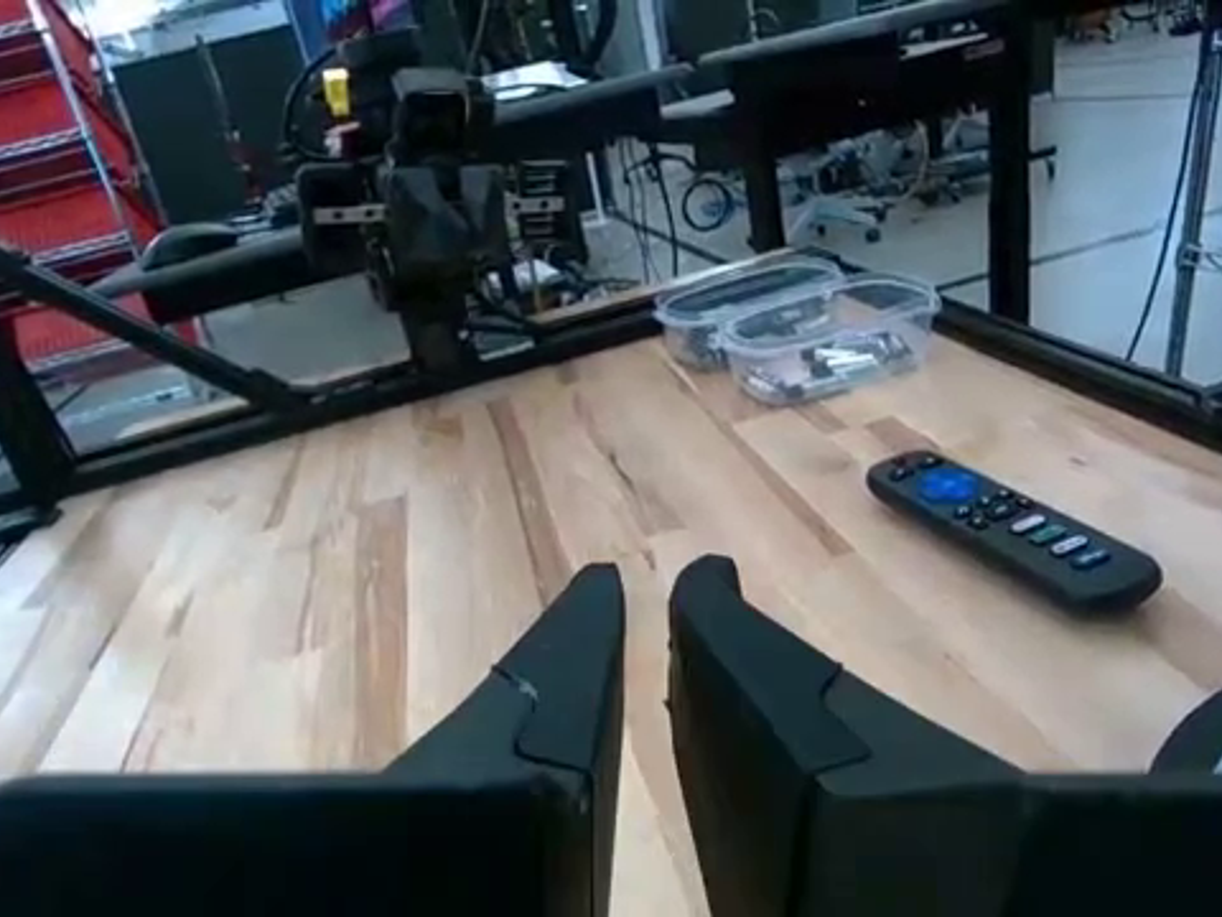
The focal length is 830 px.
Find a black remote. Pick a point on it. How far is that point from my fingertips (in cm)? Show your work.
Where the fingertips would meet: pixel (642, 598), depth: about 10.9 cm
Black remote: pixel (1093, 574), depth: about 31.1 cm
Ahead = object depth - fingertip depth = 31.1 - 10.9 = 20.2 cm
Right of the fingertips: about 19.2 cm
Down from the fingertips: about 2.6 cm
Distance = sqrt(ahead^2 + right^2 + down^2) = sqrt(20.2^2 + 19.2^2 + 2.6^2) = 28.0 cm
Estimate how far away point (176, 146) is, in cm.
321.8
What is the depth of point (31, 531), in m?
0.68
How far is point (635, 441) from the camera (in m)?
0.56
